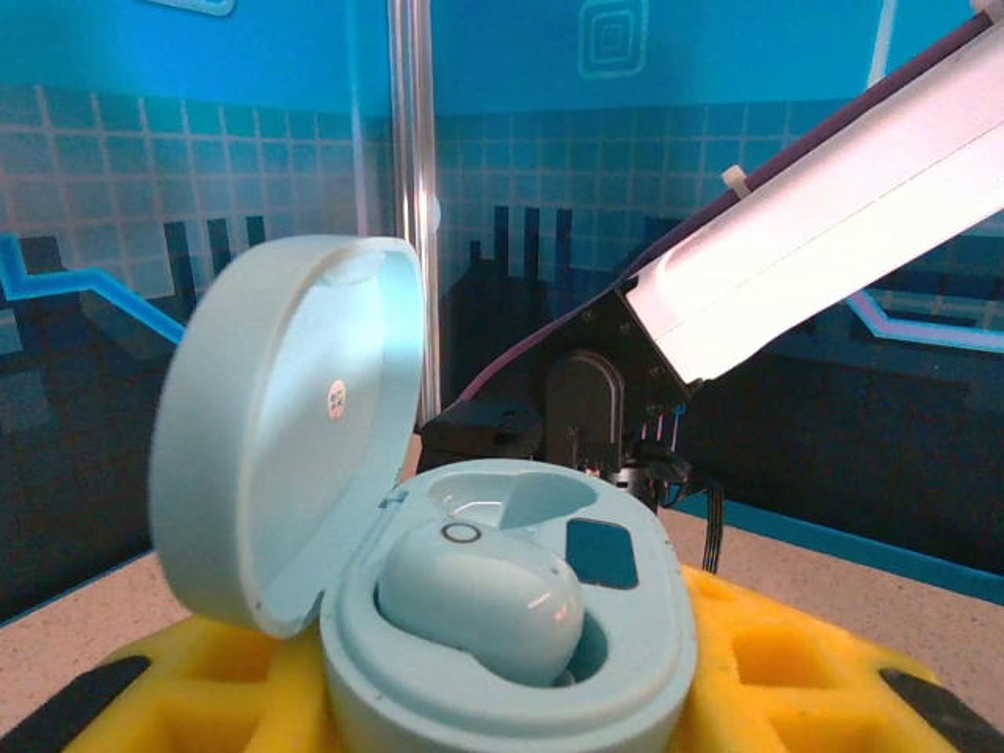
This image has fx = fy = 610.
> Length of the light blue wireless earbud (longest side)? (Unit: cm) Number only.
2
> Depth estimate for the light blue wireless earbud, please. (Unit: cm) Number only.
6
